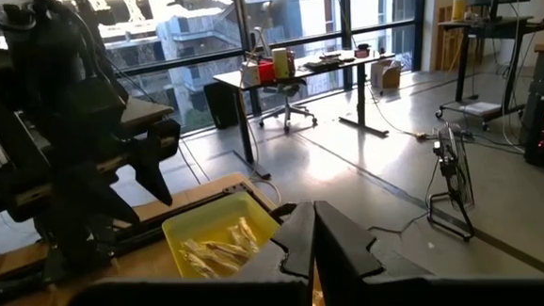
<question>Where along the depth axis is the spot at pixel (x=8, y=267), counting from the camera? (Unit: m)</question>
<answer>0.653 metres</answer>
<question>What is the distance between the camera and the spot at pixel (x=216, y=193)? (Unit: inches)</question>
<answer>31.6 inches</answer>
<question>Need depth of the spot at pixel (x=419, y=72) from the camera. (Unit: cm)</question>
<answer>516.8 centimetres</answer>
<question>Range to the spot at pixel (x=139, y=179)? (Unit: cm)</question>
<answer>35.9 centimetres</answer>
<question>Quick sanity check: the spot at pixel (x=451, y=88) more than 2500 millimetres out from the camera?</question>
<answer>yes</answer>
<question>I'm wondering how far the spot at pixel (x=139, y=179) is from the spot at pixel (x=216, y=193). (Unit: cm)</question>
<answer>44.9 centimetres</answer>
